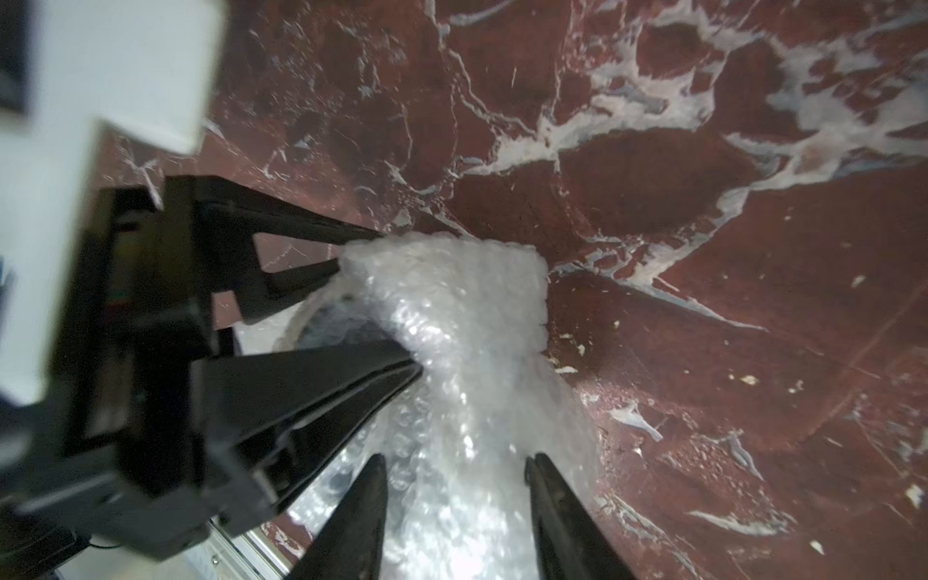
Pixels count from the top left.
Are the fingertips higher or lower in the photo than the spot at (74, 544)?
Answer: higher
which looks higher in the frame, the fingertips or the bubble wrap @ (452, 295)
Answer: the bubble wrap @ (452, 295)
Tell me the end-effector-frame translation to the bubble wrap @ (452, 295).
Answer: left 0.1 inches, up 1.4 inches, forward 1.4 inches
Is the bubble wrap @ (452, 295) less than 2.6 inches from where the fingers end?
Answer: yep
